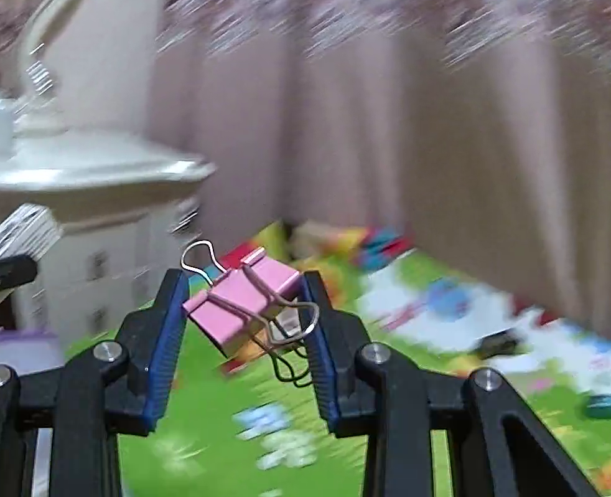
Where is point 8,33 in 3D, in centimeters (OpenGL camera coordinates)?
(-265.6, 186.1, -227.1)

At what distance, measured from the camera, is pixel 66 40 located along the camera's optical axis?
710 millimetres

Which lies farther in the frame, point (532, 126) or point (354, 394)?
point (532, 126)

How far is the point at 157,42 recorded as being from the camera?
883 mm

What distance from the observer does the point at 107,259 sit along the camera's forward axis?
1.919ft

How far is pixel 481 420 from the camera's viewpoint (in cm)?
6.3

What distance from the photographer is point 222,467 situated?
0.319 metres

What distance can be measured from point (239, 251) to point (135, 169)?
0.213 m

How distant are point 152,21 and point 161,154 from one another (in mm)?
486

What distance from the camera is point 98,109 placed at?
854 millimetres

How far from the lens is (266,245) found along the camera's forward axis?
0.570 metres

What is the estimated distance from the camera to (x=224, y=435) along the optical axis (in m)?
0.360

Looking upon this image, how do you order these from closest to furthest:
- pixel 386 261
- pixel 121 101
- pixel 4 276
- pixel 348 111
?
pixel 4 276 → pixel 348 111 → pixel 386 261 → pixel 121 101

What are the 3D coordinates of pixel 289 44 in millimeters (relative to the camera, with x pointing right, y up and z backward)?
(-25, 431, -735)

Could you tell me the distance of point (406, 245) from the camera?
763 millimetres

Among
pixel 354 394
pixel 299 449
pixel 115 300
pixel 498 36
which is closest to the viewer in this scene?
pixel 354 394

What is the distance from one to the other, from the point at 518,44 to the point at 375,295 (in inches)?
19.46

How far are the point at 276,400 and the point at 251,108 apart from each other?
1.968ft

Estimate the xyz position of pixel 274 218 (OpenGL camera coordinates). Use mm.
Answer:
(-70, 66, -853)

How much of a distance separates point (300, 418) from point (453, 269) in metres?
0.437

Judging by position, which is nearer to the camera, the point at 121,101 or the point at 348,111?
the point at 348,111

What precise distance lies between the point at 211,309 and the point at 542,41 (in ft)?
2.015
